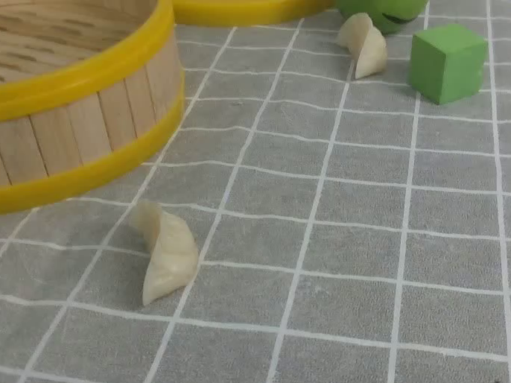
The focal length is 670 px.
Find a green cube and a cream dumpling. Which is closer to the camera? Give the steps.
Green cube: at (448, 62), depth ≈ 42.7 cm
Cream dumpling: at (164, 252), depth ≈ 30.8 cm
Depths: 30.8 < 42.7
Answer: cream dumpling
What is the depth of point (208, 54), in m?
0.501
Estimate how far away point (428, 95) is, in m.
0.452
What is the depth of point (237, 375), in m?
0.278
